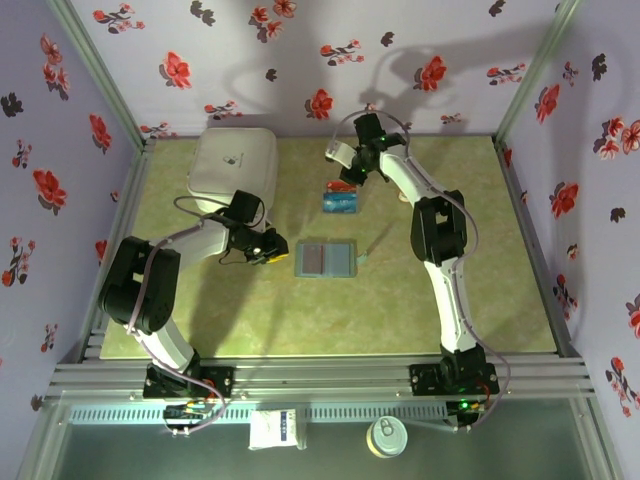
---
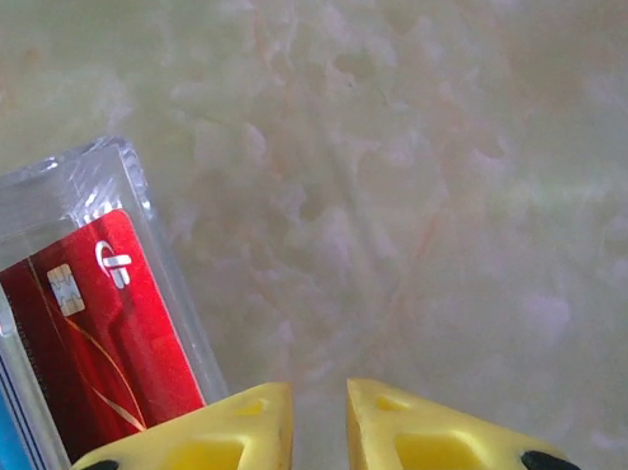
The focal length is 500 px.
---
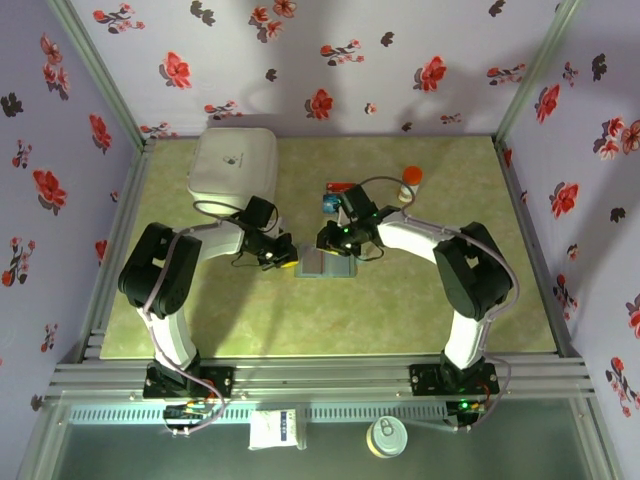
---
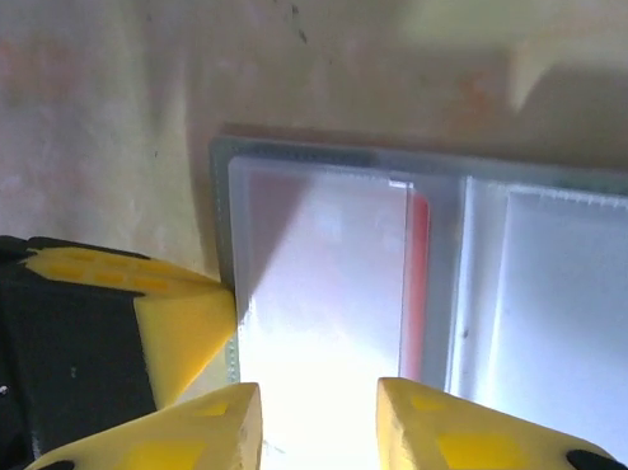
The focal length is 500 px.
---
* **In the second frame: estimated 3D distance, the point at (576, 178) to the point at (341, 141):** 9.2 centimetres
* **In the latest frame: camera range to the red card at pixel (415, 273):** 12.1 centimetres
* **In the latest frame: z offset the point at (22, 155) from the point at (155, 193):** 5.8 centimetres
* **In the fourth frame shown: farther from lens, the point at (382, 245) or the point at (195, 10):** the point at (195, 10)
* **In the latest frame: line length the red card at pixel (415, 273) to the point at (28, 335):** 10.0 centimetres
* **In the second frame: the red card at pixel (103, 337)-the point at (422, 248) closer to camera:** the red card at pixel (103, 337)
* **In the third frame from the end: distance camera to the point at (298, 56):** 16.5 centimetres
